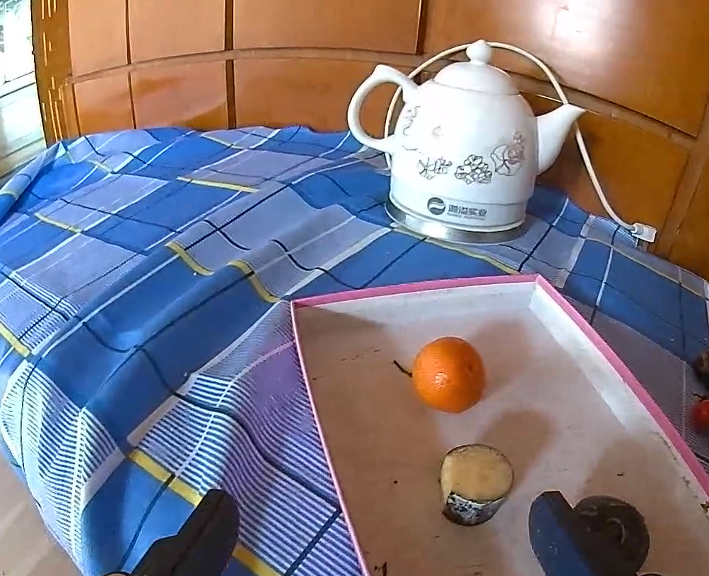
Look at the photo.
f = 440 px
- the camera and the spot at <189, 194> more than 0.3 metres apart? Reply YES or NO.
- YES
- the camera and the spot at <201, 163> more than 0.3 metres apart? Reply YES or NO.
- YES
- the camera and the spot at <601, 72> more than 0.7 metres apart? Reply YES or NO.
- NO
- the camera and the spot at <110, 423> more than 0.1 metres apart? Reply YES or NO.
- YES
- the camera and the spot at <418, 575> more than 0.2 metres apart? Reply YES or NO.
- NO
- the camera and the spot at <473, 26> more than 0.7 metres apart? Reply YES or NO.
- NO
